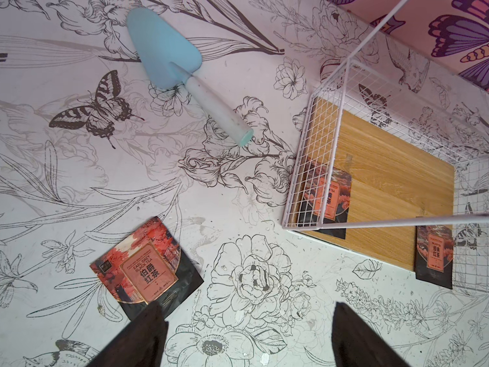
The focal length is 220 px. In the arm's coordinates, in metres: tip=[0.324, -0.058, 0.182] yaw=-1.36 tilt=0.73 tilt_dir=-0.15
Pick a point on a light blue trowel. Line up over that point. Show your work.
Light blue trowel: pixel (170, 57)
Spot straight below the gripper: (206, 266)
Error right in the picture ≈ -0.054 m
Error up in the picture ≈ 0.240 m
Picture right, in the arm's axes = (cos(yaw), sin(yaw)) = (cos(-1.36), sin(-1.36)) = (0.209, -0.978)
Picture up, in the arm's axes = (-sin(yaw), cos(yaw)) = (0.978, 0.209)
Move = error right * picture right + error up * picture up = -0.054 * (0.209, -0.978) + 0.240 * (0.978, 0.209) = (0.223, 0.103) m
Goal = tip + move = (0.324, -0.058) + (0.223, 0.103) = (0.547, 0.045) m
Length of the move = sqrt(0.223^2 + 0.103^2) = 0.246 m
Lined up to begin with (within 0.02 m)? 0.246 >= 0.02, so no
